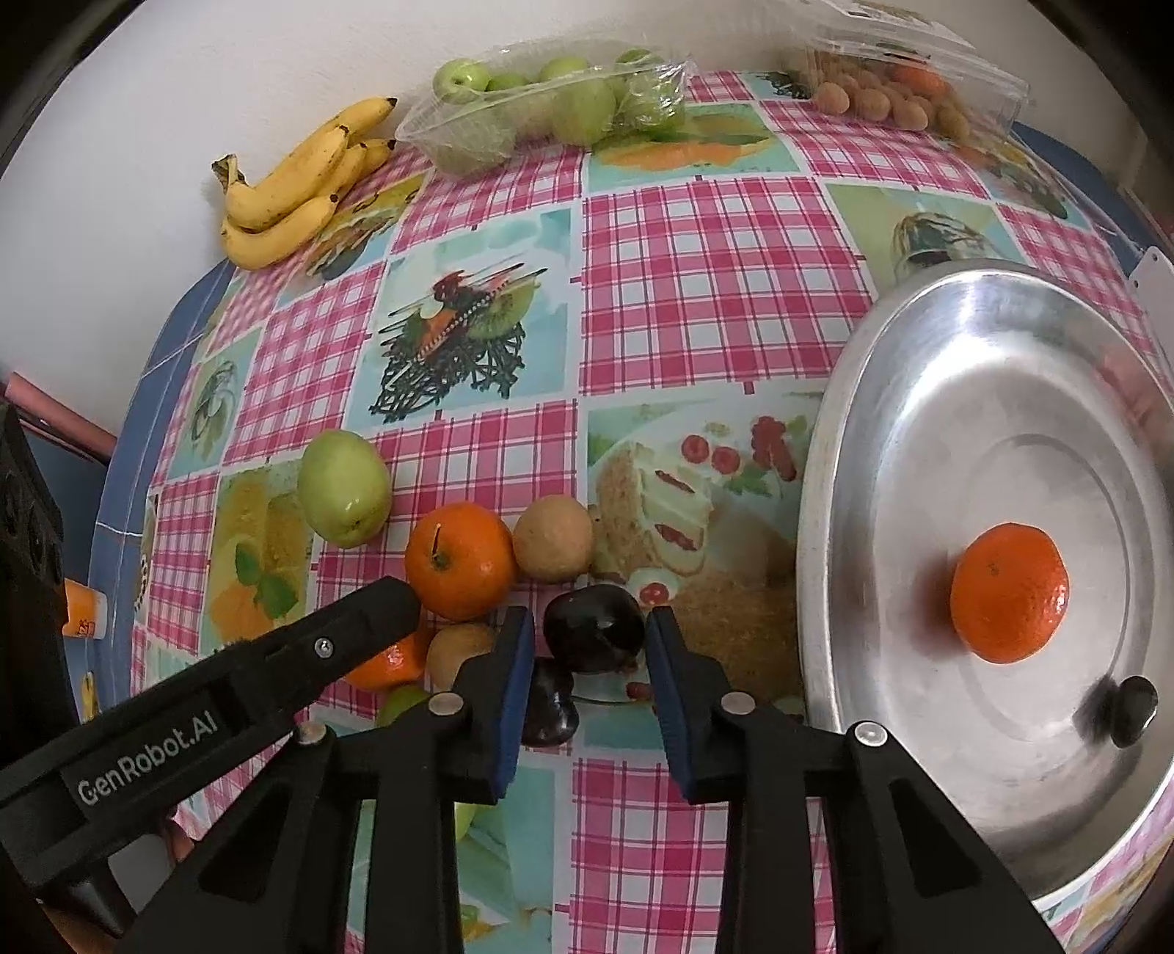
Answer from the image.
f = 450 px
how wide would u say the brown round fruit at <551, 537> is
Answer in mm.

24 millimeters

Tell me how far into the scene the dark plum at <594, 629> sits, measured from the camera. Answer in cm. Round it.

12 centimeters

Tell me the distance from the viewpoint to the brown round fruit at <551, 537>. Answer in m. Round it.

0.13 meters

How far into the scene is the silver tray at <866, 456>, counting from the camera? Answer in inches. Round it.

5 inches

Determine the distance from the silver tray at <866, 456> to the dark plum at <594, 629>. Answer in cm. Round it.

10 centimeters

